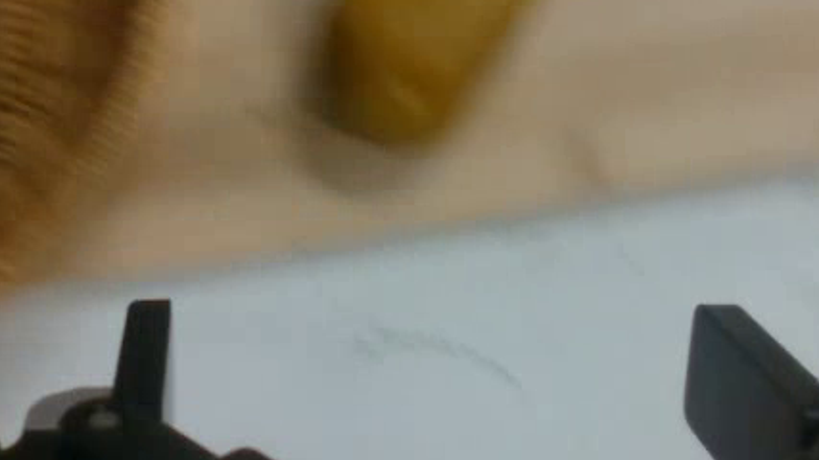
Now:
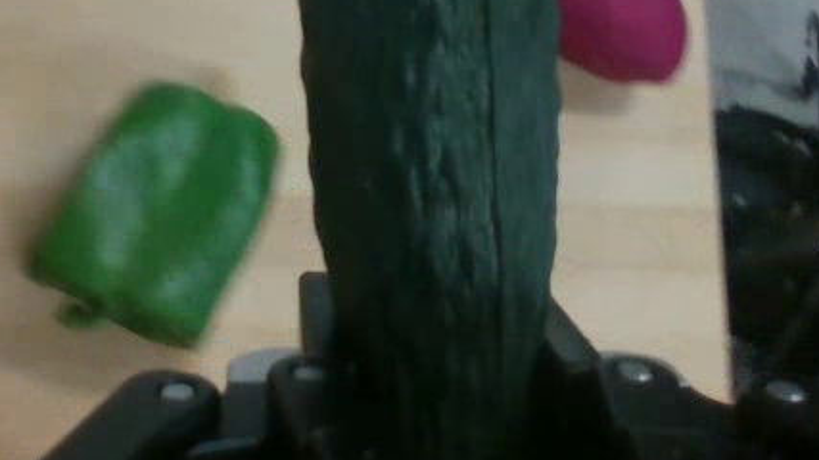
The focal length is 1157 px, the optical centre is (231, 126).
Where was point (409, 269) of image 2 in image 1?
out of view
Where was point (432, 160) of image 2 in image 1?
out of view
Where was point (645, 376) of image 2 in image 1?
out of view
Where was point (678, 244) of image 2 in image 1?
out of view
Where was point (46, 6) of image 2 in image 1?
out of view
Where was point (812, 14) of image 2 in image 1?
out of view
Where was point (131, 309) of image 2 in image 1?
out of view
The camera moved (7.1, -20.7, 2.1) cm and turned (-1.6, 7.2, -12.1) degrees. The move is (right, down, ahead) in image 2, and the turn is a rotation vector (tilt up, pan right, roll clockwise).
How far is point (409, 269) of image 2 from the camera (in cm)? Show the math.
In image 1: out of view, so can't triangulate
Depth by eye ≈ 13.8 cm
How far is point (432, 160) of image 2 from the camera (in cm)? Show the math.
In image 1: out of view, so can't triangulate
Depth by eye ≈ 13.5 cm
